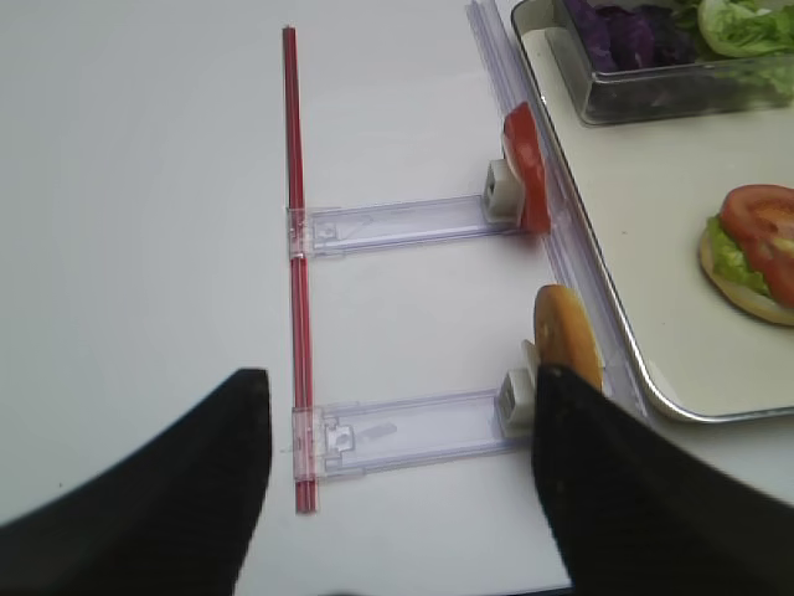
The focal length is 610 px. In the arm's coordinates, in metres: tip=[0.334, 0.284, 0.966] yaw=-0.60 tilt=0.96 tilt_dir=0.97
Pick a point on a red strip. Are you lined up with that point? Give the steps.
Red strip: at (299, 272)
Where the gripper would land, going straight down: (399, 562)
Gap right in the image ~ -0.057 m
Gap up in the image ~ 0.157 m
Image right, in the arm's axes = (cos(yaw), sin(yaw)) = (cos(-0.60), sin(-0.60)) = (0.825, -0.565)
Image up, in the arm's axes = (-sin(yaw), cos(yaw)) = (0.565, 0.825)
Move = gap right * image right + gap up * image up = -0.057 * (0.825, -0.565) + 0.157 * (0.565, 0.825) = (0.042, 0.162) m
New position = tip + move = (0.334, 0.284) + (0.042, 0.162) = (0.376, 0.446) m
Length of the move = sqrt(0.042**2 + 0.162**2) = 0.167 m
Lined up (within 0.02 m)? 0.167 >= 0.02, so no
